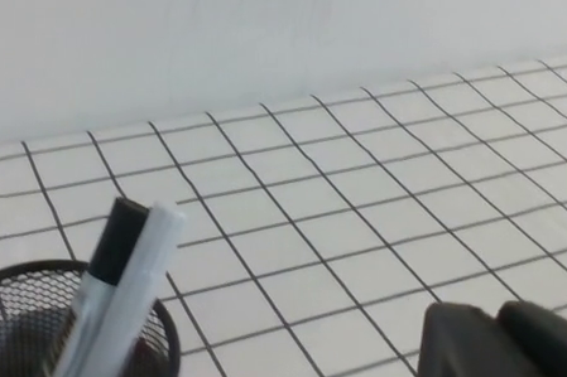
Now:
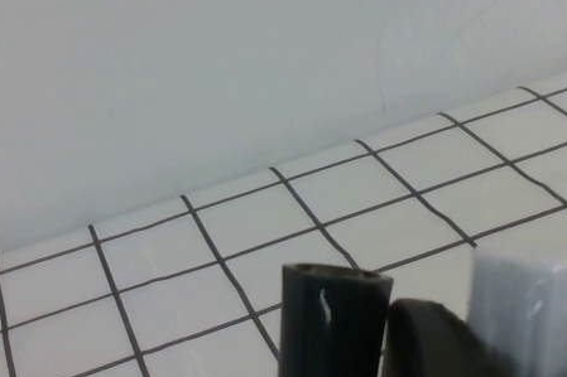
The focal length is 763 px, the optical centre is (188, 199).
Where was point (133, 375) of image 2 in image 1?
out of view
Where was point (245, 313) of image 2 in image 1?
[55, 225]
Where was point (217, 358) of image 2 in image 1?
[32, 249]
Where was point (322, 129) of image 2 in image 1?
[127, 111]
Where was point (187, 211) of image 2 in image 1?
[25, 153]
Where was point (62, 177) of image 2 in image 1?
out of view
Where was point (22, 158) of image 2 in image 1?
out of view
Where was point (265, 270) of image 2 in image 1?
[72, 201]
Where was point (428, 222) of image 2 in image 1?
[180, 185]
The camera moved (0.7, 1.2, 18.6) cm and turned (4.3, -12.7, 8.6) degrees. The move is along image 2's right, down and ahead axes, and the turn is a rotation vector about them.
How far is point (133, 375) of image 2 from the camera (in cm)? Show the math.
Match in image 1: out of view, so can't triangulate
Depth by eye: about 30.2 cm
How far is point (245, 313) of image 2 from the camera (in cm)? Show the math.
Match in image 1: (55, 225)
Lens distortion: small
Without the rotation = (55, 225) rotated by (-4.3, 12.7, -8.6) degrees = (234, 289)
Parallax in y = 289 - 313 = -24 px
Pixels from centre = 289 - 199 = 90 px
Depth = (focal length * move down - pixels from centre * move ahead) / parallax = (763 * 1.2 - 90 * 18.6) / (-24) = (915.6 - 1674) / (-24) = -758.4 / (-24) = 31.6 cm
